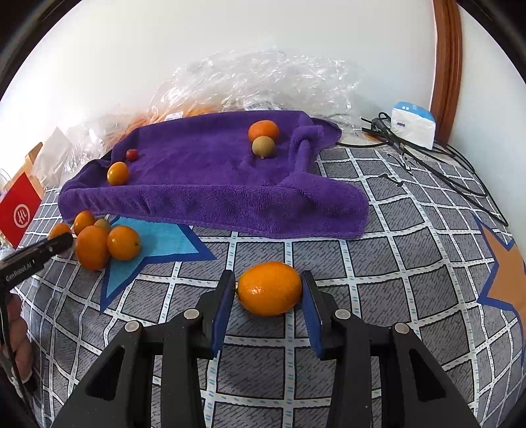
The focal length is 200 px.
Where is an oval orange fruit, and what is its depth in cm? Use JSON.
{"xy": [269, 288], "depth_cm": 10.1}
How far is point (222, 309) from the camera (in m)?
0.08
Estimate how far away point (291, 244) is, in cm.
15.1
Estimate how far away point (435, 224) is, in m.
0.15
